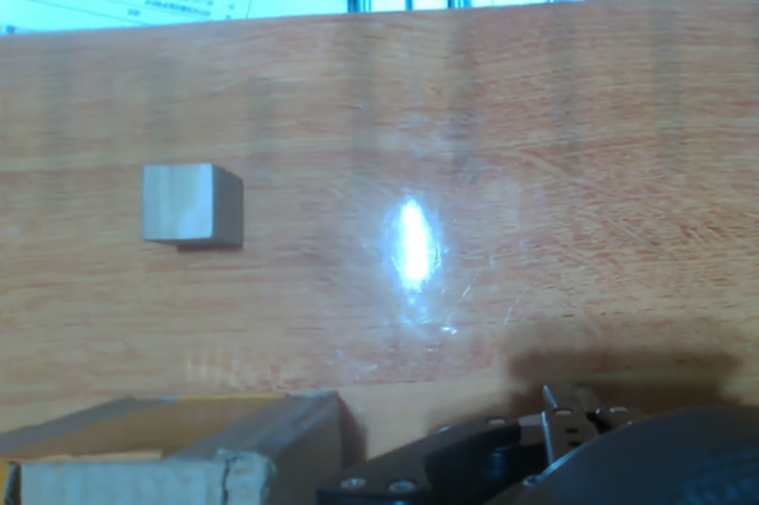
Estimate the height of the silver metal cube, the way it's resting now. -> Approximately 3.0 cm
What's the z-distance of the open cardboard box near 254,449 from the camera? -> Approximately 16.9 cm
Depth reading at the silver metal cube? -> Approximately 25.1 cm
